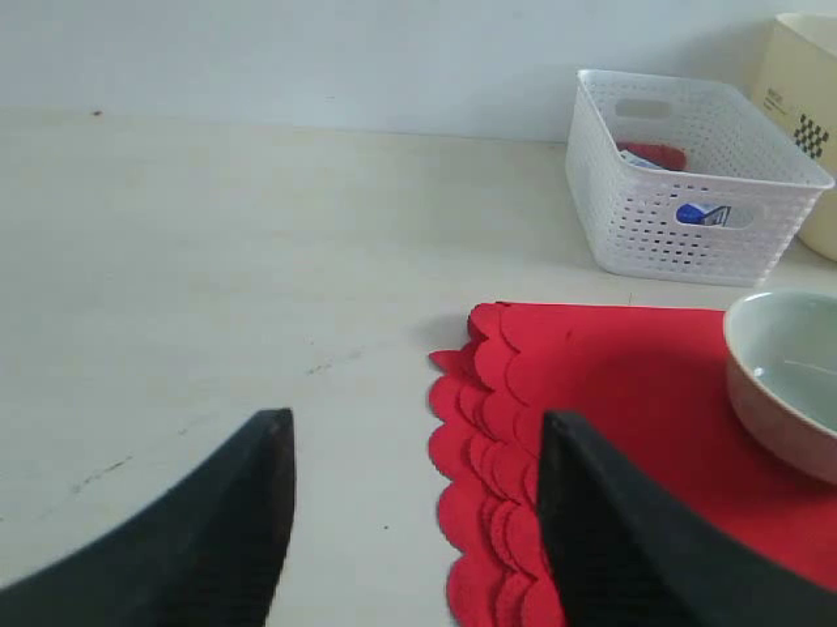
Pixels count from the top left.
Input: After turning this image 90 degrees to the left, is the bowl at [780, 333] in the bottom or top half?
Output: top
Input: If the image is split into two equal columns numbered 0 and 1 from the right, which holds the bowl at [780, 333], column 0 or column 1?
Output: column 0
